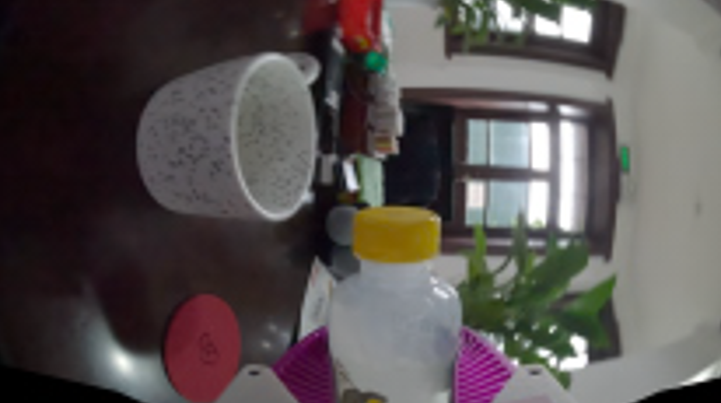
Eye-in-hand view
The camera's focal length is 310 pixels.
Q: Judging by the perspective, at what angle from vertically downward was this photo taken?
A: 74°.
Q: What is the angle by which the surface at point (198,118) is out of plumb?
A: 2°.
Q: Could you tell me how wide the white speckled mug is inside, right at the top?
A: 9 centimeters.
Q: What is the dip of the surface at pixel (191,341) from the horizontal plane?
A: 2°.
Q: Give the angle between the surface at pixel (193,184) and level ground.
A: 90°.
